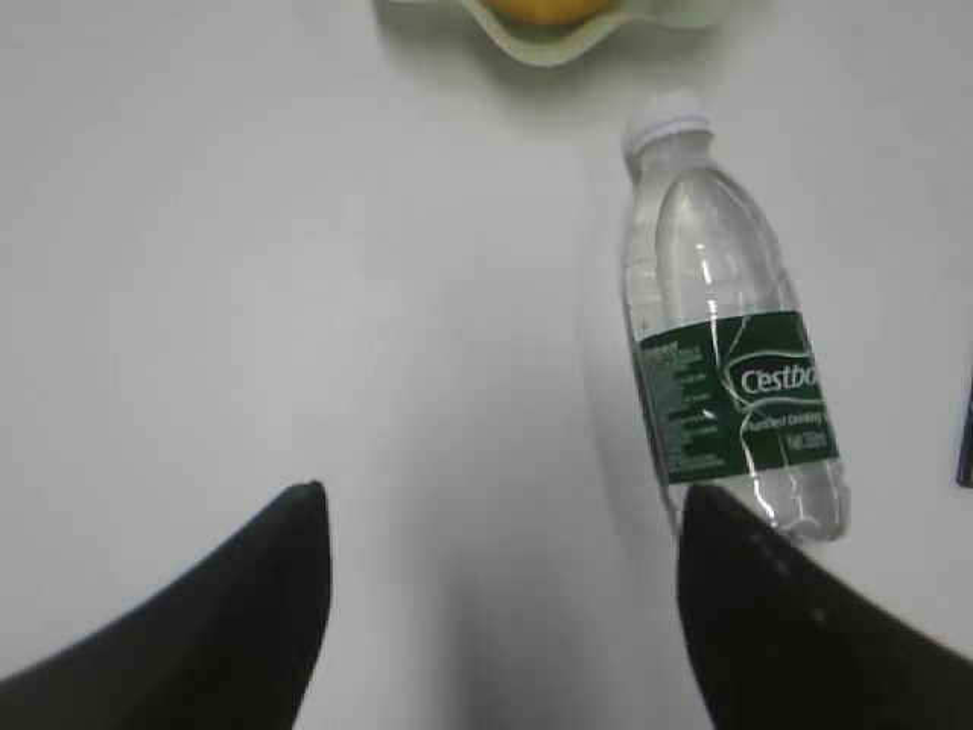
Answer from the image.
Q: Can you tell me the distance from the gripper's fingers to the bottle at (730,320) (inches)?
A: 6.4 in.
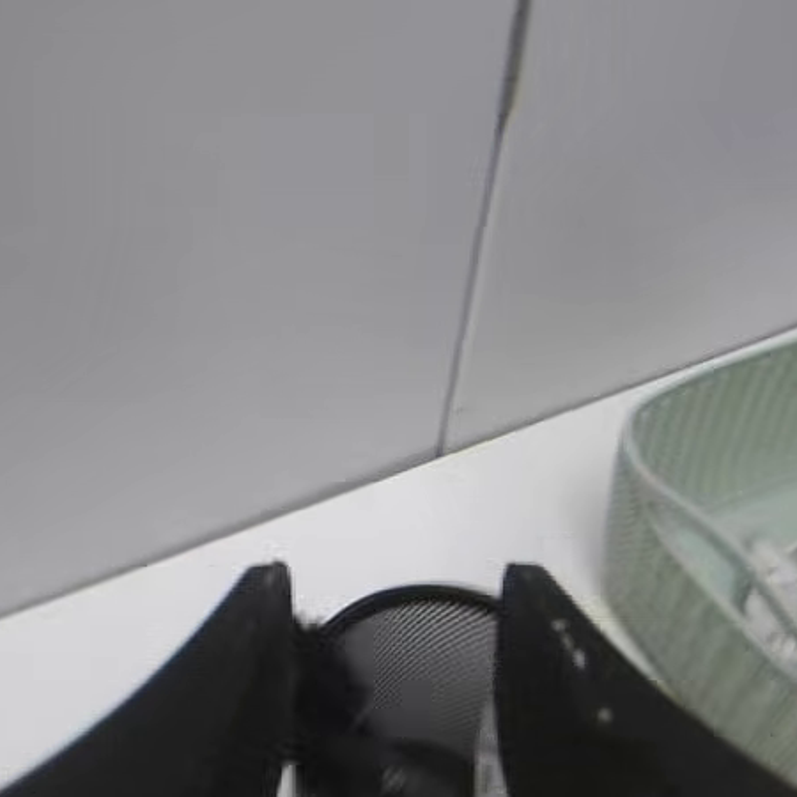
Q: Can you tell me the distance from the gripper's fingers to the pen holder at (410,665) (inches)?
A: 4.8 in.
